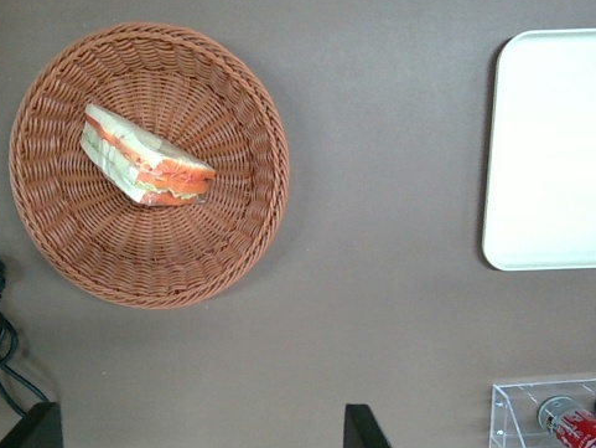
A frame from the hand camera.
Prompt: In terms of width, is the basket at (166, 77) larger than 150 millimeters? Reply YES or NO.
Response: YES

Prompt: Does the basket at (166, 77) need to move down or up in the image so that it reaches the sandwich?
Response: down

Prompt: Is it left or right that the sandwich needs to move in order to be horizontally centred in the image?
Response: right

